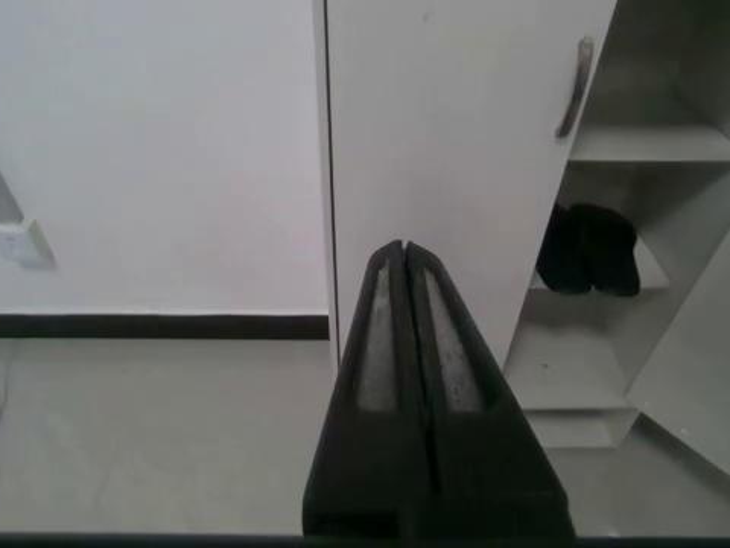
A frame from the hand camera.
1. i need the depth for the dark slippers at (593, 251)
Roughly 68.9 cm from the viewpoint.
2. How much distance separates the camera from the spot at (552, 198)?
50.1 cm, roughly.
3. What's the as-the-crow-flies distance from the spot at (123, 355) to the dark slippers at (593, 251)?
86.4 cm or so.
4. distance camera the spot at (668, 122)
Roughly 59.3 cm.
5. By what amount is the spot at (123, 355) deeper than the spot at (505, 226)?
45.3 cm behind.
